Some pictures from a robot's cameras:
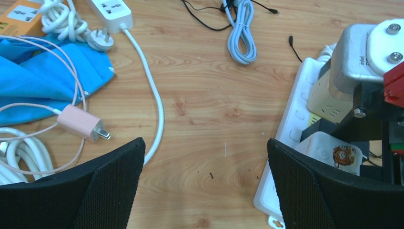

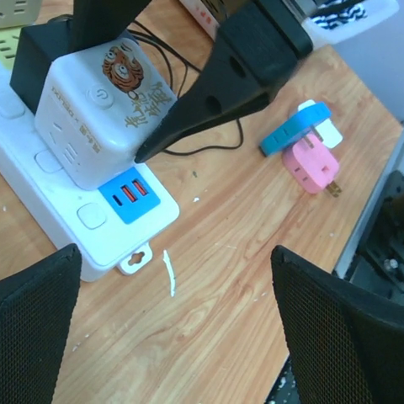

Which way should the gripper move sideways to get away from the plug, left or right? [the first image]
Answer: right
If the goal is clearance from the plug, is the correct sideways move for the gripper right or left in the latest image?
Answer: left
